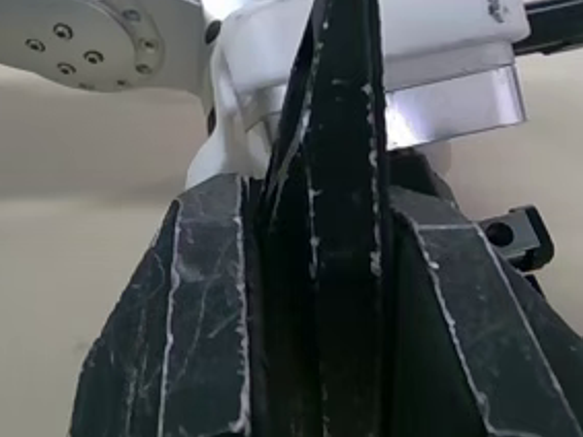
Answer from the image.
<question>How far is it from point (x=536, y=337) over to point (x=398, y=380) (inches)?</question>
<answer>about 0.6 in</answer>
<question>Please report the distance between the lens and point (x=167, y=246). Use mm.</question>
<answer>about 74 mm</answer>
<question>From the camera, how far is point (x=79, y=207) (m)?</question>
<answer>about 0.249 m</answer>
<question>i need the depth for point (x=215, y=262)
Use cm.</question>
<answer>about 7.1 cm</answer>
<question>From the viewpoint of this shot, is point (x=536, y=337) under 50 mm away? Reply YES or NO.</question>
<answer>NO</answer>
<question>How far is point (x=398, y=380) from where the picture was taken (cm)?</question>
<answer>about 7.8 cm</answer>
